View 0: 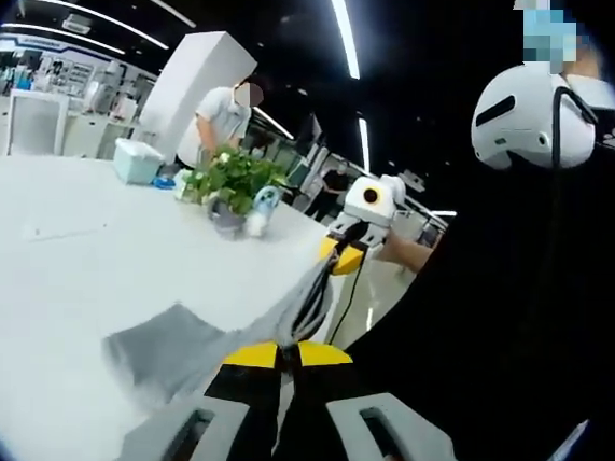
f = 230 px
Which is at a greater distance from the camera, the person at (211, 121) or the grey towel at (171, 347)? Looks like the person.
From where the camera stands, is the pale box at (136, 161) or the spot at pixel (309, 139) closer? Going with the pale box at (136, 161).
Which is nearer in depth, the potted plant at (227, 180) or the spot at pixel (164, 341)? The spot at pixel (164, 341) is closer.
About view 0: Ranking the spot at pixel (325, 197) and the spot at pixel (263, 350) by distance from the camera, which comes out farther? Farther: the spot at pixel (325, 197)
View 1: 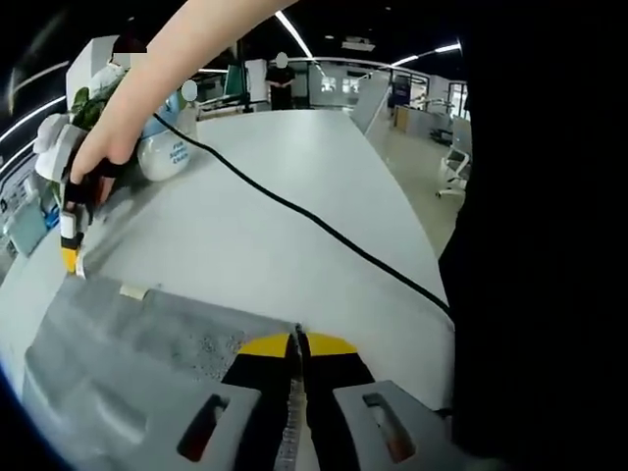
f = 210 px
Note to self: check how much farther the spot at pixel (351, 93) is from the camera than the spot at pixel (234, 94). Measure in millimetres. Approximately 3408 millimetres.
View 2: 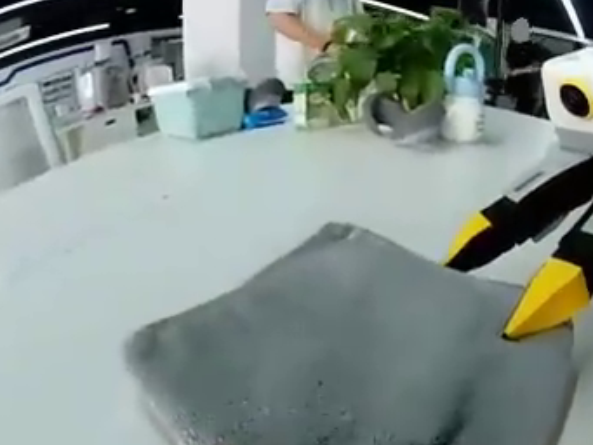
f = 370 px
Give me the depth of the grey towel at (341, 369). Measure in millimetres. I'd say 147 millimetres.
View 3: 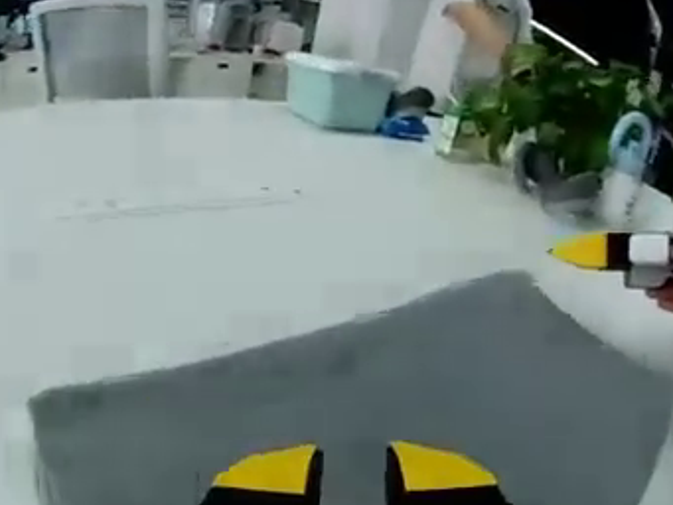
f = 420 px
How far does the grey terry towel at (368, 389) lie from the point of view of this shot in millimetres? It's 216 millimetres away.
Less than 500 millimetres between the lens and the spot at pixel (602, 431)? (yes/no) Yes
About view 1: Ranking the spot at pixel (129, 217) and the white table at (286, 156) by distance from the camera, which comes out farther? My answer is the white table at (286, 156).
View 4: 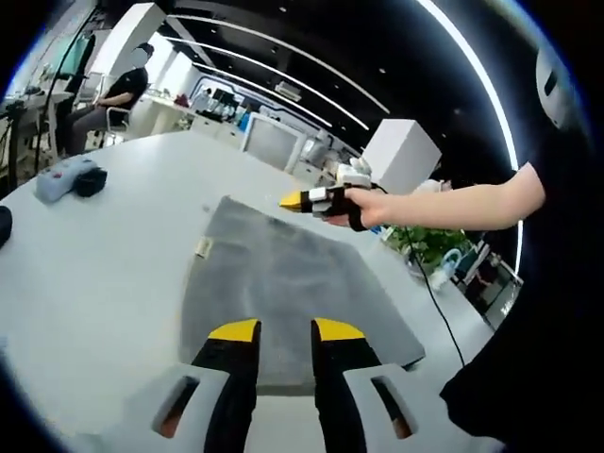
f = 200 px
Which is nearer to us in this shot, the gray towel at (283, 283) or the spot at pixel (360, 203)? The gray towel at (283, 283), it seems.
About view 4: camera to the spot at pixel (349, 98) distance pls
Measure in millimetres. That's 3866 millimetres.
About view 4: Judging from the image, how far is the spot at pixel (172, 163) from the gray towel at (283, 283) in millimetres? 399 millimetres
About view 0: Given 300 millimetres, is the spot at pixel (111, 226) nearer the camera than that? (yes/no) No
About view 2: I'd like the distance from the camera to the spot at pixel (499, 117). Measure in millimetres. I'd say 1146 millimetres.
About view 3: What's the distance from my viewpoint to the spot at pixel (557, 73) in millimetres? That's 620 millimetres.
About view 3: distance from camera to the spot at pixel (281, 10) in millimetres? The depth is 5220 millimetres.
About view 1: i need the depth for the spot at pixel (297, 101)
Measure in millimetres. Somewhere near 4849 millimetres.
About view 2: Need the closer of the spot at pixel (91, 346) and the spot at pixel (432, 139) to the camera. The spot at pixel (91, 346) is closest.
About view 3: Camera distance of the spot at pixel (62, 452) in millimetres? Depth: 140 millimetres.
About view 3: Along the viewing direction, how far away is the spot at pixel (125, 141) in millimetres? Depth: 537 millimetres.
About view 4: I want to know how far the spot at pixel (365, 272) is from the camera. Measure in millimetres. Around 448 millimetres.
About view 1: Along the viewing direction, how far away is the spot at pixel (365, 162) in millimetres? That's 358 millimetres.
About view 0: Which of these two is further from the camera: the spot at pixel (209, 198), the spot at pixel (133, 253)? I'd go with the spot at pixel (209, 198).
